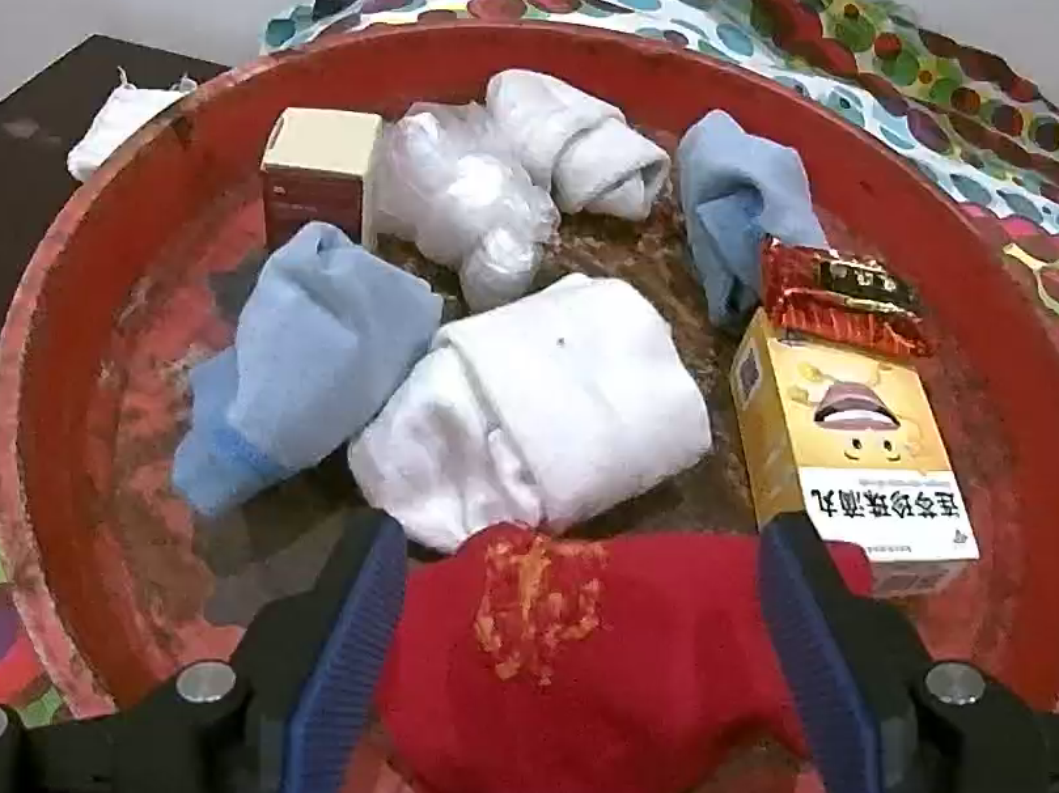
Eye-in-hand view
**Question:** Gust hitting the red foil packet seen at (851, 300) on its outward-facing side: would it move right or left in the photo?
**Answer:** Left

**Question:** If a curtain were drawn across the photo starting from the left edge, would the red foil packet seen at (851, 300) be hidden before the centre is?
**Answer:** No

